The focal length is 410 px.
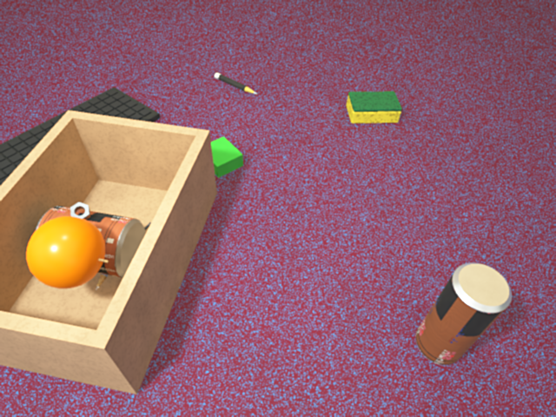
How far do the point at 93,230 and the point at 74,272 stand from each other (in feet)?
0.155

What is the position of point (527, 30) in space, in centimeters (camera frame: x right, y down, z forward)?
(62.3, -44.3, 102.6)

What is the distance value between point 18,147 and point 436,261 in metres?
0.665

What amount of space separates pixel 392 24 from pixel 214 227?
756mm

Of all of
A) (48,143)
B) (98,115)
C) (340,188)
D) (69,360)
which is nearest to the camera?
(69,360)

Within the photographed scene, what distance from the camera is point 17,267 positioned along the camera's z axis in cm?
49.4

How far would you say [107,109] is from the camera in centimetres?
73.6

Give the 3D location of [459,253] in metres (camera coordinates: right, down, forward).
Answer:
(0.251, 0.062, 0.569)

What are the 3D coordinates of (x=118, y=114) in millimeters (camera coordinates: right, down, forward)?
(-283, -167, 730)

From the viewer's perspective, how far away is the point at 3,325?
0.357 meters

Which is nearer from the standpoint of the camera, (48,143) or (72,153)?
(48,143)

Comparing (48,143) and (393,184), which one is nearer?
(48,143)

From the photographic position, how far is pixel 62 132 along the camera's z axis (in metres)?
0.535

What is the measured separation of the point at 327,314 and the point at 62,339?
0.288 meters

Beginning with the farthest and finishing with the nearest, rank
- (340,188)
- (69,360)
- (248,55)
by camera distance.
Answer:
1. (248,55)
2. (340,188)
3. (69,360)

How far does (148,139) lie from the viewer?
21.84 inches

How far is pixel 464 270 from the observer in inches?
15.38

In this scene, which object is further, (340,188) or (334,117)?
(334,117)

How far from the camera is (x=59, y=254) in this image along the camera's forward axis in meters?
0.403

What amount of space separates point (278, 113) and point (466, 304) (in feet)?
1.665

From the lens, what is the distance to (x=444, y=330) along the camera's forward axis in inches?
16.40

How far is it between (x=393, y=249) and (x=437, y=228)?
3.20 inches

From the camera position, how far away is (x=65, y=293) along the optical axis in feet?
1.670
